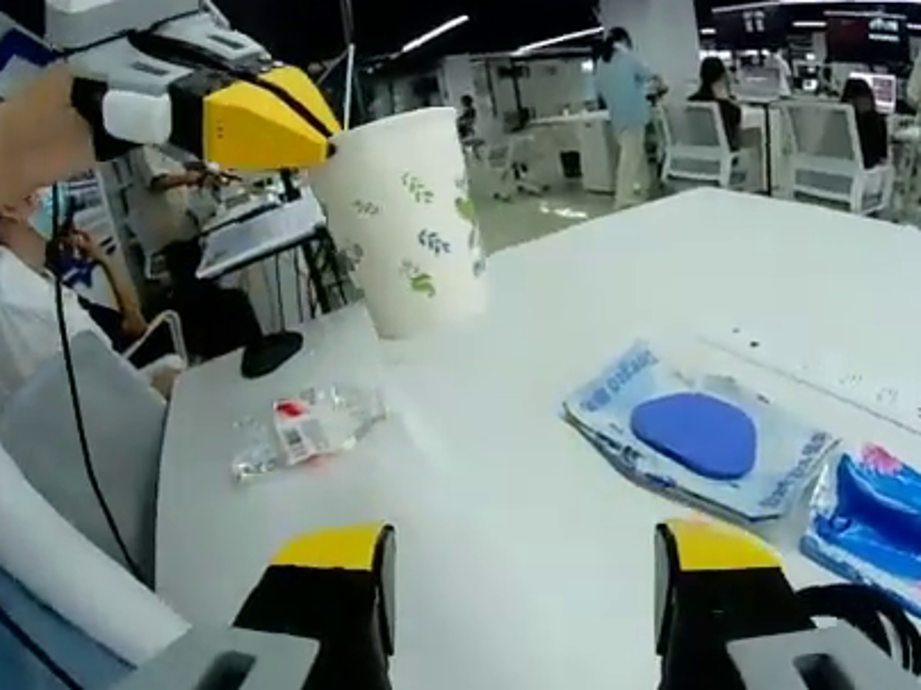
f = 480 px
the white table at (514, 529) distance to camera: 12.0 inches.
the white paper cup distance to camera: 6.5 inches.
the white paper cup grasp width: 2.1 inches.
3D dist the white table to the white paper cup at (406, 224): 9.0 inches.
